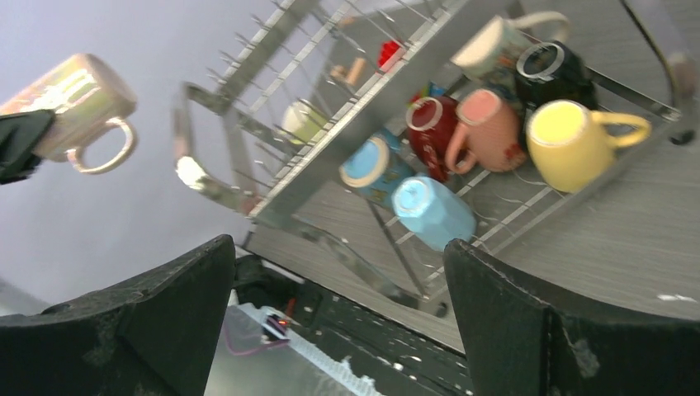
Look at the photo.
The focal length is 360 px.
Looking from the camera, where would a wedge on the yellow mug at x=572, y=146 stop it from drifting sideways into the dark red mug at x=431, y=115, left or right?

Left

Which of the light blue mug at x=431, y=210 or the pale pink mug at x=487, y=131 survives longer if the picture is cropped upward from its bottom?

The pale pink mug

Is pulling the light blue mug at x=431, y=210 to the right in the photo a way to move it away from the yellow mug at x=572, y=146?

No

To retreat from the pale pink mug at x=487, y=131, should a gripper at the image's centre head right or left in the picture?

Left

